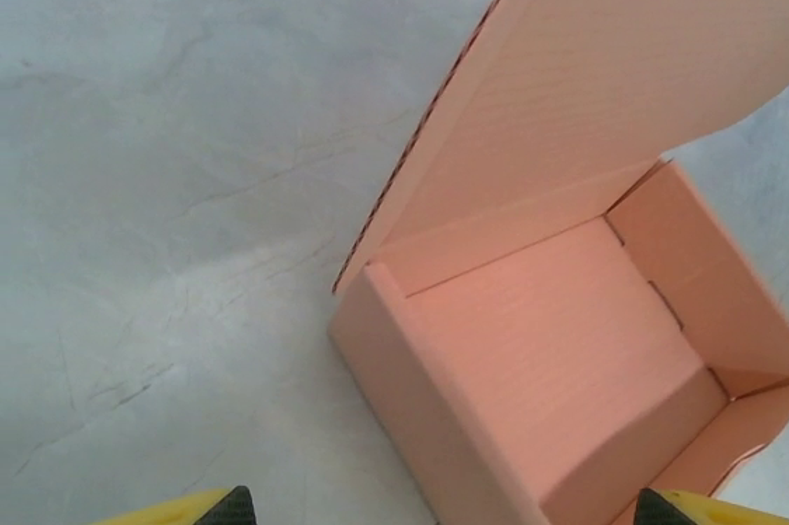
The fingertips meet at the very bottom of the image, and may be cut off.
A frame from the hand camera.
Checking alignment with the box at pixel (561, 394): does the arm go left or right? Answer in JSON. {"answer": "right"}
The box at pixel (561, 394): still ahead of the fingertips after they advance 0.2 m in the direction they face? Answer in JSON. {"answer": false}
